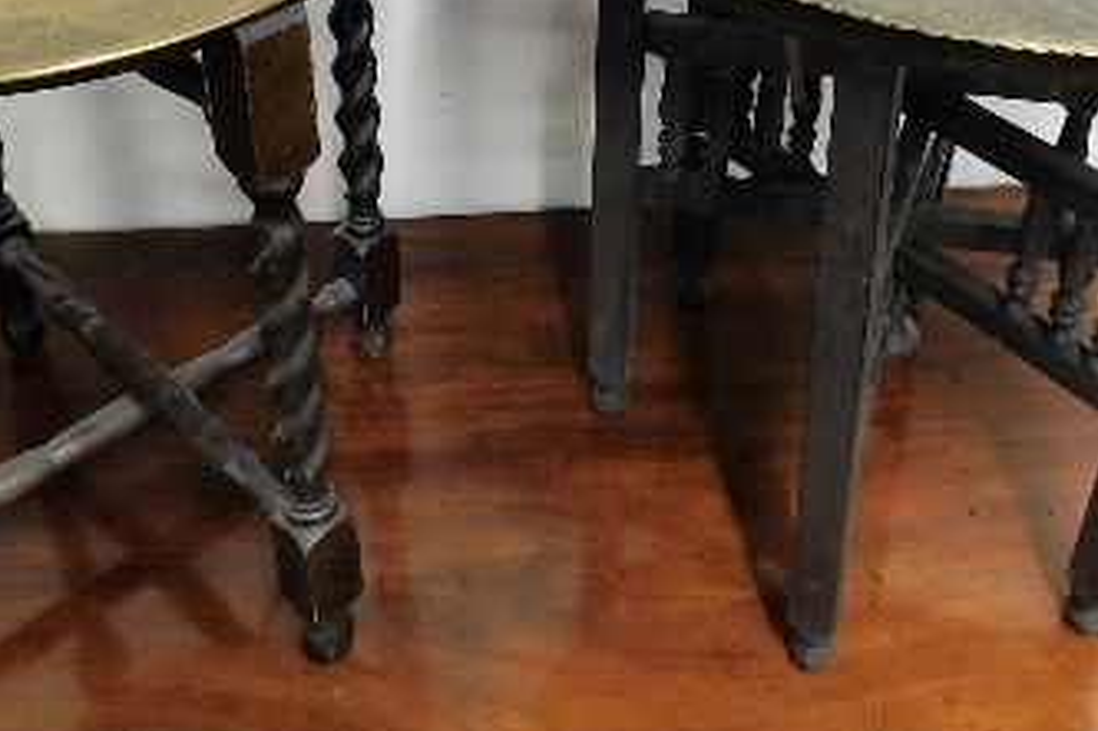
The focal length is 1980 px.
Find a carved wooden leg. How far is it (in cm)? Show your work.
Location: (289, 319)
Edges: (256, 21), (329, 656)
Apparent size = √((329 − 256)² + (656 − 21)²) = 639 px
Real size ≈ 42.6 cm
Depth = focal length × real size ÷ apparent size = 1980 × 42.6 ÷ 639 = 132.0 cm
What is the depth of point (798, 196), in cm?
161.4
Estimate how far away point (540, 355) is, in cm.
178.0
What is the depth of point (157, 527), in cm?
157.7
